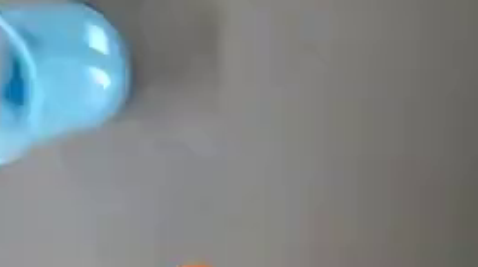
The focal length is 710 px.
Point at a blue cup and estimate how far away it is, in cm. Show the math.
Location: (0, 80)
Opposite edges: (15, 158), (20, 7)
Span in pixels = √((20 - 15)² + (158 - 7)²) = 151 px
True span ≈ 8.3 cm
Distance = focal length × true span / span in pixels = 710 × 8.3 / 151 = 39.0 cm
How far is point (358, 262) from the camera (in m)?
0.43
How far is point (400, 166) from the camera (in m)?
0.40
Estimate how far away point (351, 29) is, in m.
0.39
